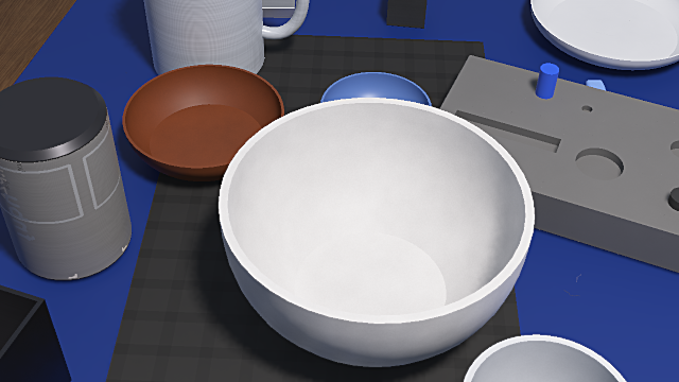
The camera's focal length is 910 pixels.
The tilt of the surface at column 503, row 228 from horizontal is 73 degrees.
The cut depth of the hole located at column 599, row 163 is 0.6 centimetres.
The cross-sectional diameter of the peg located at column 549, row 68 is 1.3 centimetres.
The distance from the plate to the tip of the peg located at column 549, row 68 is 2.2 centimetres.
